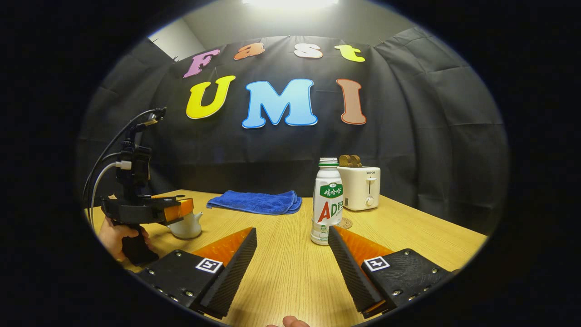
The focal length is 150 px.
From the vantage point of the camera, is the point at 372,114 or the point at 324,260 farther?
the point at 372,114

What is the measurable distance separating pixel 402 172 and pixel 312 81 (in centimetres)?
71.4

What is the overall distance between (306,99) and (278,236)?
0.626 meters

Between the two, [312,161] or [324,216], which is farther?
[312,161]

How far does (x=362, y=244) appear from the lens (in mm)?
97

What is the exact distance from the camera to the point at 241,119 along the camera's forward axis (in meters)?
0.610

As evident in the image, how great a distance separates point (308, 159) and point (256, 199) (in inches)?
11.46

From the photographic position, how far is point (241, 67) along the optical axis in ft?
1.999

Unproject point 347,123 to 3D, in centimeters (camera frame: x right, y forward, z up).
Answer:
(26.6, 62.3, 23.4)

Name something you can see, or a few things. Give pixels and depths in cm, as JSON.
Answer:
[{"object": "pale woodgrain table", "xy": [281, 272], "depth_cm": 16.6}, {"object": "round coaster", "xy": [346, 223], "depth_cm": 34.5}, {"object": "folded blue towel", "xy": [254, 202], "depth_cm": 47.1}, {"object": "cream toaster", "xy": [361, 187], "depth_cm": 41.0}]

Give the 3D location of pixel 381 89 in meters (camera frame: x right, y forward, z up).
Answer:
(0.520, 0.602, 0.510)

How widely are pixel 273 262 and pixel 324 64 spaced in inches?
37.98

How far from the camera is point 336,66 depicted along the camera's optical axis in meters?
0.608

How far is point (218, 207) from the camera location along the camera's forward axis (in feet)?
1.507

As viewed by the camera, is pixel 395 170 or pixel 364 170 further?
pixel 395 170

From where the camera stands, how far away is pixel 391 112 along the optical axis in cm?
59.9

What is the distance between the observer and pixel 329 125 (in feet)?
2.017

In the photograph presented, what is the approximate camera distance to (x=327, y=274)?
0.155m
